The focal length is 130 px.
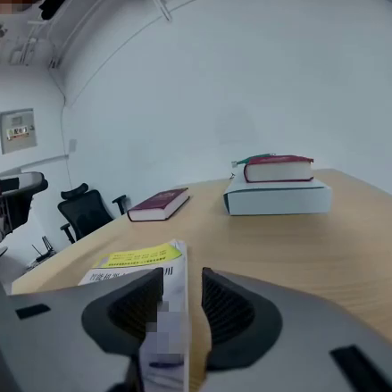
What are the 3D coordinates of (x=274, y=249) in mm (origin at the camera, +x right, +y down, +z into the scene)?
(126, 83, 191)

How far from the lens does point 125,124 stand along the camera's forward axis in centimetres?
96.0

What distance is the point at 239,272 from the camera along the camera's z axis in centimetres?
16.6

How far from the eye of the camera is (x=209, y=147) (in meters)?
0.807

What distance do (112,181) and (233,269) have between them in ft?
4.652

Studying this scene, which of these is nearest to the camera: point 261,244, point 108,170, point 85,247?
point 261,244

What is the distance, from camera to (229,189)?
33.1cm

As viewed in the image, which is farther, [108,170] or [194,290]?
[108,170]

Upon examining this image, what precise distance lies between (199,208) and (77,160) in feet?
6.353

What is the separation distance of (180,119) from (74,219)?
1417 mm

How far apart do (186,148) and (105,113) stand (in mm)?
916

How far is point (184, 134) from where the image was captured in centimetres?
83.2

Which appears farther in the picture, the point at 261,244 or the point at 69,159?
the point at 69,159

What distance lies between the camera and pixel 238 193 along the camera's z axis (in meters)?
0.307

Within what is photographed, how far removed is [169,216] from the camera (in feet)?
1.345

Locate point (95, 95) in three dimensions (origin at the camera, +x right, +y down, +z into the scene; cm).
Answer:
(-96.7, -101.9, 96.9)

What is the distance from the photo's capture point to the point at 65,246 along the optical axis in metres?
1.167

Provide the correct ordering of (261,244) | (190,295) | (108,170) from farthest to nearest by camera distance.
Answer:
(108,170), (261,244), (190,295)

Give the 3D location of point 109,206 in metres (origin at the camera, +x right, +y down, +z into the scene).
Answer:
(-1.017, 0.120, 1.403)

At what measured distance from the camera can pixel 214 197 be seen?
1.705 feet

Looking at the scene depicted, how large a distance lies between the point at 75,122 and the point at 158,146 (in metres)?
1.373

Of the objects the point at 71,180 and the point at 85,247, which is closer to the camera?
the point at 85,247

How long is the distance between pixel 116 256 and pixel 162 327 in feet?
0.582
